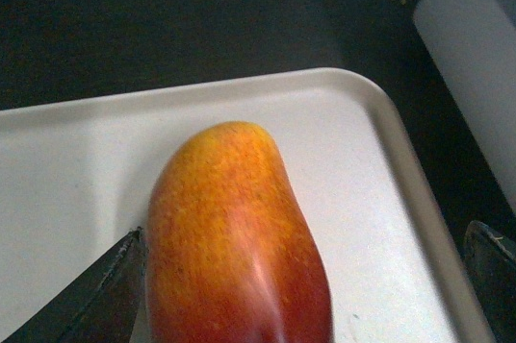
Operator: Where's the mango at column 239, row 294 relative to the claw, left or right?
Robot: Left.
